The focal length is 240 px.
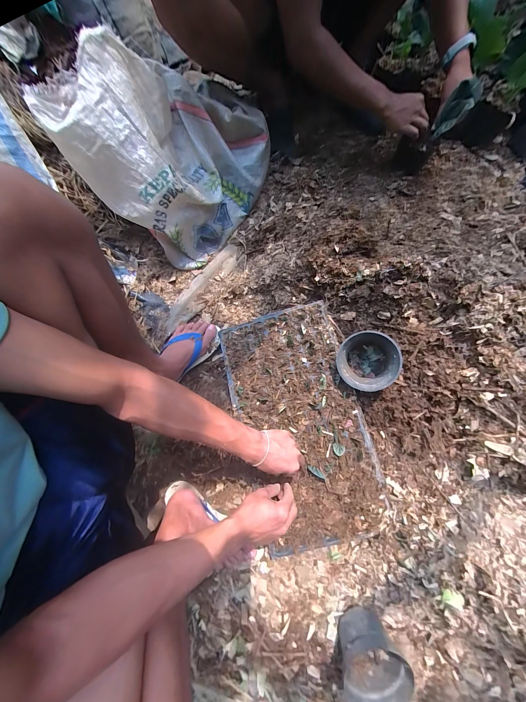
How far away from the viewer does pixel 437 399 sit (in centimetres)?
50.4

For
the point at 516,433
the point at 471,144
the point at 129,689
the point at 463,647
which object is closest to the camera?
the point at 129,689

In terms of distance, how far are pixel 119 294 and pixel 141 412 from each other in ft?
0.614

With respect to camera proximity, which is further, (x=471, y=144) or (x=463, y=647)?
(x=471, y=144)

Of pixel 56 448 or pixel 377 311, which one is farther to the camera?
pixel 377 311

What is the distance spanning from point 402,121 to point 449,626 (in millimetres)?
1172

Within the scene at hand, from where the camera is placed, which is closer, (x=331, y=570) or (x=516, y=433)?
(x=516, y=433)

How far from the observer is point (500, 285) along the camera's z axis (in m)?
0.440

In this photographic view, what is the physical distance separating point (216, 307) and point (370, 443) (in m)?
0.518

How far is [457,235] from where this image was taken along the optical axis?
2.087 ft

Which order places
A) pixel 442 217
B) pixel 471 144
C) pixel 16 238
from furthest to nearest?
pixel 471 144, pixel 442 217, pixel 16 238

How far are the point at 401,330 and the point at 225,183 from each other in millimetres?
618

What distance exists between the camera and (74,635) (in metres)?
0.261

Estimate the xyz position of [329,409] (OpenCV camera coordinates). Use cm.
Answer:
(15.2, 13.3, 55.5)

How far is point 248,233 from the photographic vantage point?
73.7 cm

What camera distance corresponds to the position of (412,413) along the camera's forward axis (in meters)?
0.527

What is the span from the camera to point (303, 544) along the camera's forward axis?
52.4 cm

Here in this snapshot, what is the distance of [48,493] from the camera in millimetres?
326

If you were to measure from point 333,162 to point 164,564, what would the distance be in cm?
105.6

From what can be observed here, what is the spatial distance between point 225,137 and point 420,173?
59.0 centimetres

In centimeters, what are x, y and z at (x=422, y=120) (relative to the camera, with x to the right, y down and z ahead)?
(41.4, -59.6, 62.9)

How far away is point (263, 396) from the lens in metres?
0.578

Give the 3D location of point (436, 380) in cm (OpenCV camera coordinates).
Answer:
(35.5, 6.0, 49.8)
